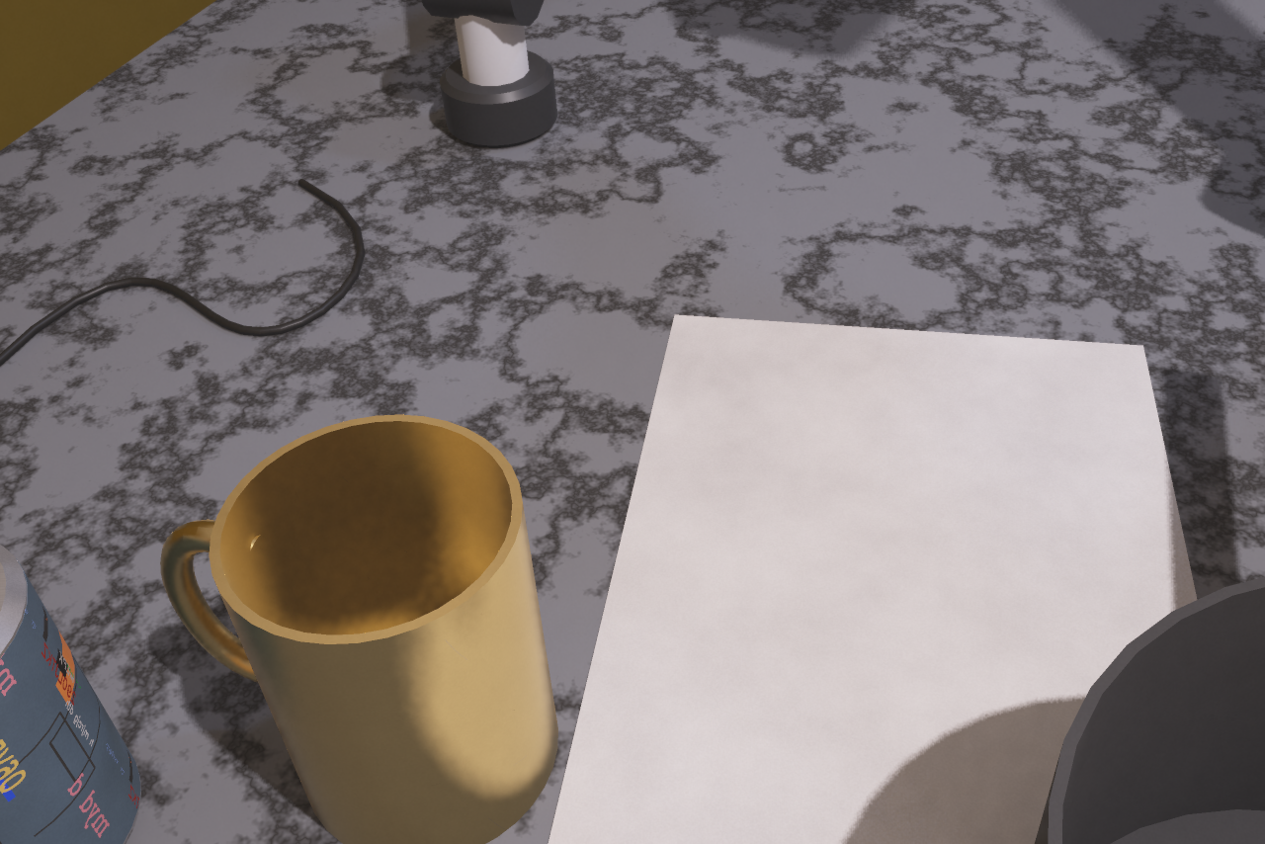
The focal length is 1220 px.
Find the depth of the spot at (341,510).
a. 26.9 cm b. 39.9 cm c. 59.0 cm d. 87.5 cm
b

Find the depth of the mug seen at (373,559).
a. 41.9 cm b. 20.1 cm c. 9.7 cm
a

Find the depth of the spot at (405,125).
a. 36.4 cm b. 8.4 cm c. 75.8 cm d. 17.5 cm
c

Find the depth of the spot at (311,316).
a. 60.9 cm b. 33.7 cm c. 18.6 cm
a

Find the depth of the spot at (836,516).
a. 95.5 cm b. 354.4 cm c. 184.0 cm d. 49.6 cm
d

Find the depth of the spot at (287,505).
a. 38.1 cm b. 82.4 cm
a

